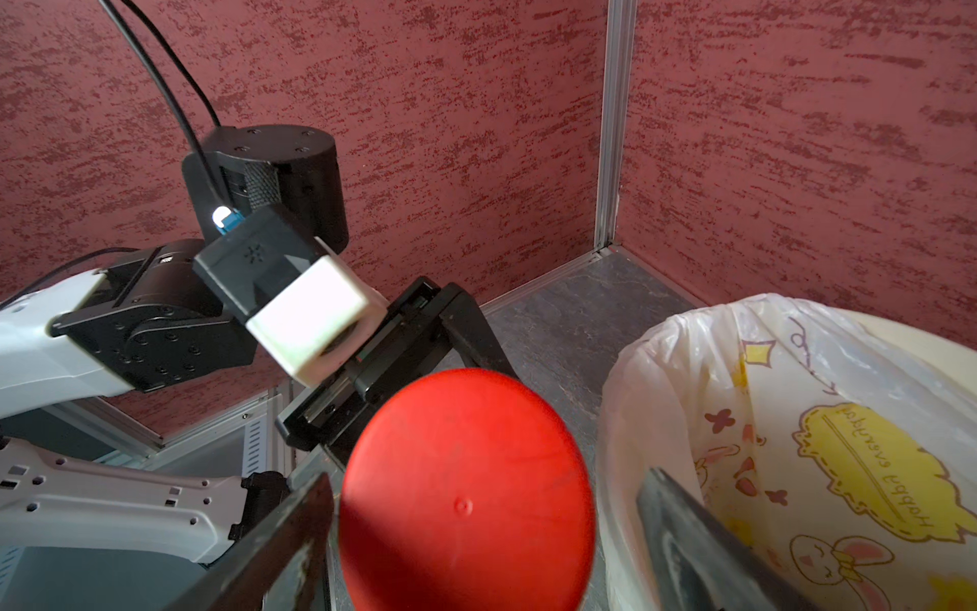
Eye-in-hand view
fingertips to the white bag near (660, 370): 188 millimeters
